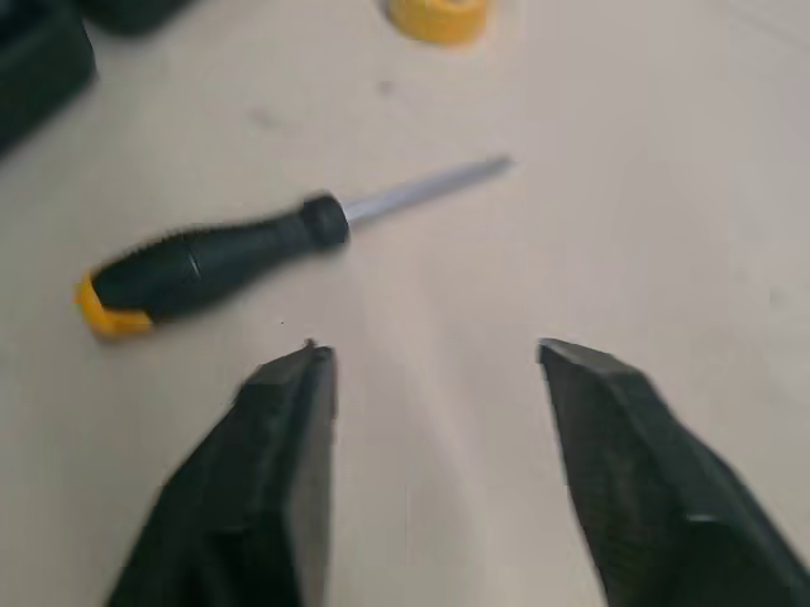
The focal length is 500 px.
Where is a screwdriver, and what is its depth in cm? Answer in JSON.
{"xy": [239, 259], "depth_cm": 16.9}
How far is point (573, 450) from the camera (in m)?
0.09
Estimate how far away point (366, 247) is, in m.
0.19
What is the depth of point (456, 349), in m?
0.18
